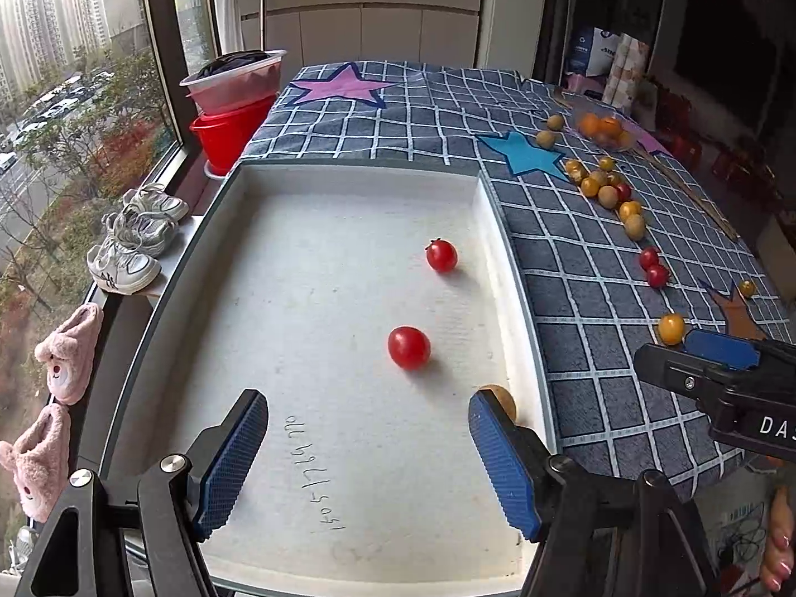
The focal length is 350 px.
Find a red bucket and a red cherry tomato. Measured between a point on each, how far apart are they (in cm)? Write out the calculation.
Red bucket: pixel (225, 132), depth ≈ 100.0 cm
Red cherry tomato: pixel (408, 344), depth ≈ 18.0 cm
Difference in the image plane ≈ 79.0 cm
Depth difference = 100.0 − 18.0 = 82.0 cm
Distance = √(difference in the image plane² + depth difference²) = √(79.0² + 82.0²) = 113.9 cm
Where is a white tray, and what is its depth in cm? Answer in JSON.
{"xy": [291, 286], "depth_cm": 22.5}
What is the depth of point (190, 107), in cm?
107.7
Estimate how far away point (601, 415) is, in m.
0.169
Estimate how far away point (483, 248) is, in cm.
25.1
